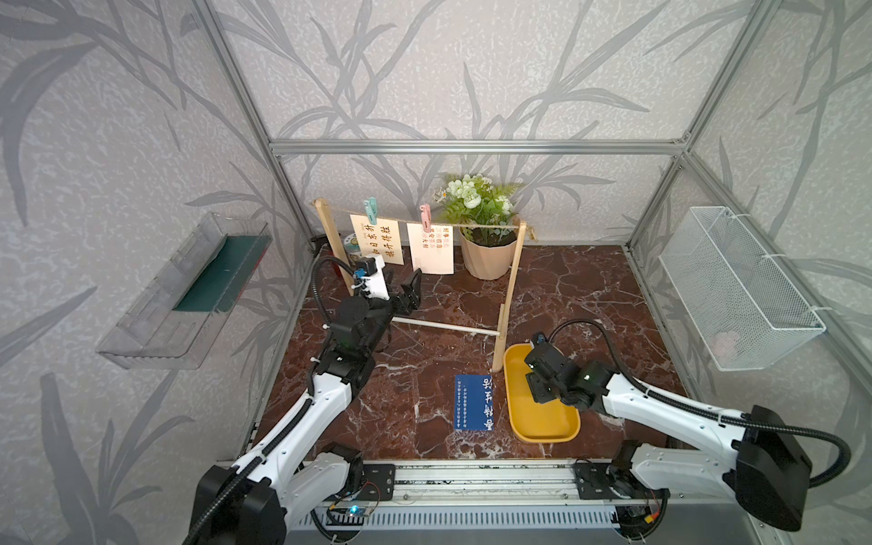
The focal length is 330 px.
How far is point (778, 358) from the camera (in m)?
0.677
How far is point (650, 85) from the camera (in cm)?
86.0
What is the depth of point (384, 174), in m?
1.052
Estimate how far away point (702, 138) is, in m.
0.920
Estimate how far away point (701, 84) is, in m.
0.852
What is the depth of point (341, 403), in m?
0.549
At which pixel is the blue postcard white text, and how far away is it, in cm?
(473, 394), 87.9 cm
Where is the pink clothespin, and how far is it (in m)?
(426, 214), 0.636 m
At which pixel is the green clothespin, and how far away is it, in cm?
(371, 208), 64.9 cm
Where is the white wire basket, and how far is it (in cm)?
(757, 315), 61.6 cm
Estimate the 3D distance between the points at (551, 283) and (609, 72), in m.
0.608
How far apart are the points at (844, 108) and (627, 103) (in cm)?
41.1
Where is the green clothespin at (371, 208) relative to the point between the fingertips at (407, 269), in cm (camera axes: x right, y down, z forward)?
-5.4, -11.7, -9.9
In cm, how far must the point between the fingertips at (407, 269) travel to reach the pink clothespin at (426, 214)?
16.1
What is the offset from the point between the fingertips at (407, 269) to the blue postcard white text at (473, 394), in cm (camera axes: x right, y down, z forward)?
15.5, 32.8, 13.1
